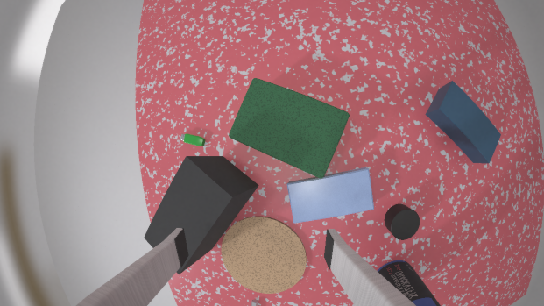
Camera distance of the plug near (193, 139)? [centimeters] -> 23.8 centimeters
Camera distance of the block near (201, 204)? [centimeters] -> 16.4 centimeters
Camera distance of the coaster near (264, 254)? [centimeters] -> 22.0 centimeters
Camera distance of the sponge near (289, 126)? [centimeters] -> 18.6 centimeters
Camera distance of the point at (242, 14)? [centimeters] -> 23.6 centimeters
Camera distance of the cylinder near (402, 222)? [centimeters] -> 16.9 centimeters
